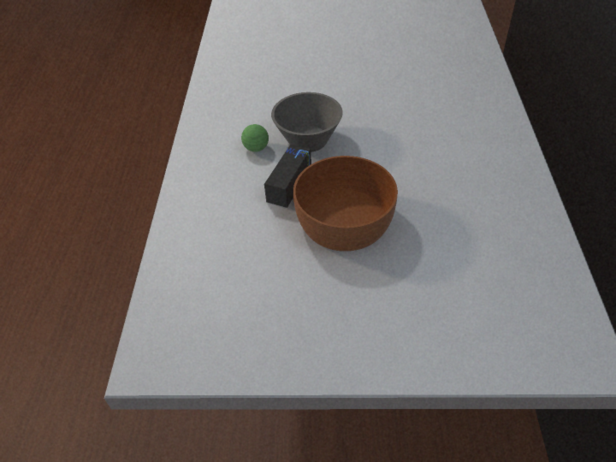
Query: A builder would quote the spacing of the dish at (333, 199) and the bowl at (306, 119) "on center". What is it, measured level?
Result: 171 millimetres
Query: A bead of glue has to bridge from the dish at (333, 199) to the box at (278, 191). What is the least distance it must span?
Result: 14 millimetres
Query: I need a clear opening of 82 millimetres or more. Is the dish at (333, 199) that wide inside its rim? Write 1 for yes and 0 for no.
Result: 1
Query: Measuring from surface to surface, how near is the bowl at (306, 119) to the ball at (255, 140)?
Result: 17 millimetres
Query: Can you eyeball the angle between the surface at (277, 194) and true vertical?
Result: 0 deg
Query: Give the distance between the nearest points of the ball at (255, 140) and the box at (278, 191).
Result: 43 millimetres
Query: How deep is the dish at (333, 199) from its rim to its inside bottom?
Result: 50 millimetres
